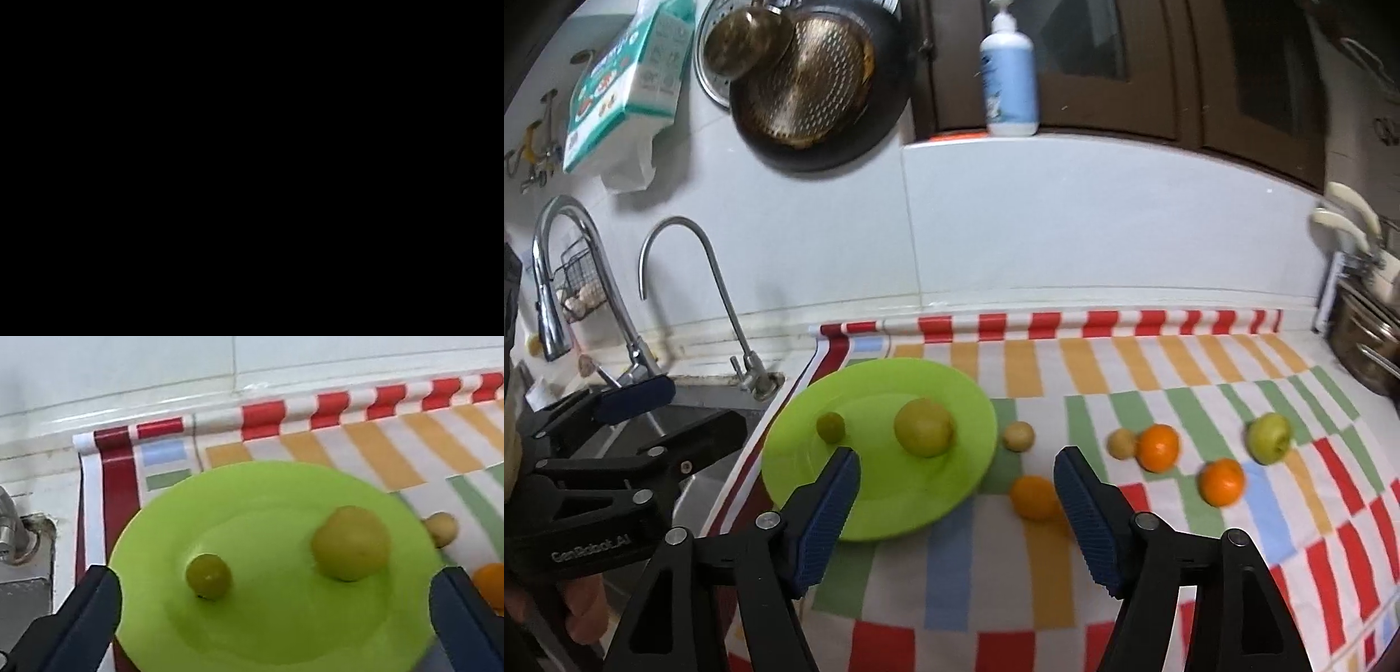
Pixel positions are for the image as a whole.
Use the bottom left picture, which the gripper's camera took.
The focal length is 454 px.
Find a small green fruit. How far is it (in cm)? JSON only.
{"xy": [208, 577], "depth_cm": 27.3}
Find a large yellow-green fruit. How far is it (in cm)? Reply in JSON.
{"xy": [350, 543], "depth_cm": 27.6}
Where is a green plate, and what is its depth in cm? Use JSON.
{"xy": [280, 657], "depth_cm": 24.8}
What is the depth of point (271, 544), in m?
0.325
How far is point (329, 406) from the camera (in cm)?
44.3
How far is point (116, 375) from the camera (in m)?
0.385
